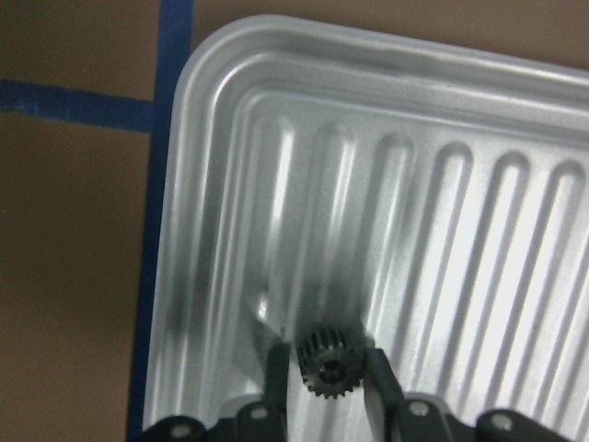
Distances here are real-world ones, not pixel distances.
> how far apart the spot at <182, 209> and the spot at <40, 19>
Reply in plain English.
Looks like 7.1 cm.
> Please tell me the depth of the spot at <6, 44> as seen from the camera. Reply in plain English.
Its depth is about 13.1 cm.
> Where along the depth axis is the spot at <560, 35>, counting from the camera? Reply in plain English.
The spot at <560, 35> sits about 14.0 cm away.
